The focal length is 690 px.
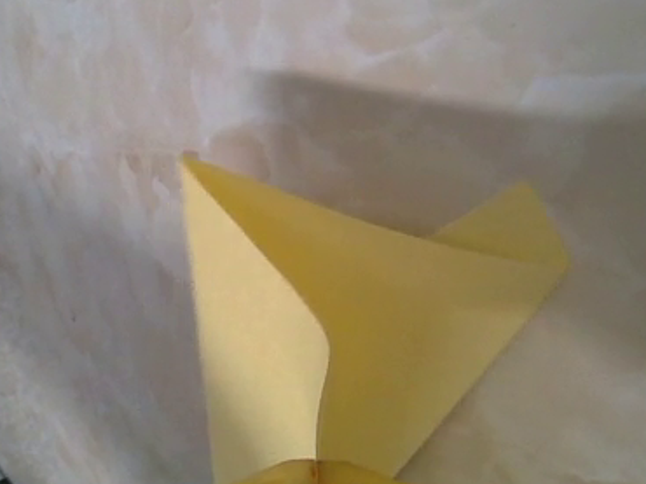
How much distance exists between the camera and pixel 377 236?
4.86 inches

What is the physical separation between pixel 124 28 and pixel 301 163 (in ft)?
0.273

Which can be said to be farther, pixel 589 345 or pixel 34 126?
pixel 34 126

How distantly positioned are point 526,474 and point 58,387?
27.9 centimetres

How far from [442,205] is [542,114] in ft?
0.086

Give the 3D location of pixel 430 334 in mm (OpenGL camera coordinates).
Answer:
(19, -16, -122)

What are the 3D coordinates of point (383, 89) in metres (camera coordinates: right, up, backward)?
(0.011, 0.028, -0.129)

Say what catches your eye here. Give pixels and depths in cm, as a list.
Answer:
- paper [397,318]: 12.1 cm

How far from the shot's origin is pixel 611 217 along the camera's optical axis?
0.101 m

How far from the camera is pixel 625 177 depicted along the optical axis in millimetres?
98

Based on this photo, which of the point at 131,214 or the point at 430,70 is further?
the point at 131,214

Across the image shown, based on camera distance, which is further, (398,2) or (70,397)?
(70,397)

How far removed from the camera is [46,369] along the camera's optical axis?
1.157ft

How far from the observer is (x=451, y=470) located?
0.141 m

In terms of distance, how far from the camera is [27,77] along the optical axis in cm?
27.1

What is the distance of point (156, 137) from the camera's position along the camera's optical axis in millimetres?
200

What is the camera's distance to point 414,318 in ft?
0.396

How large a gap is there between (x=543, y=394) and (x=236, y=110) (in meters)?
0.096
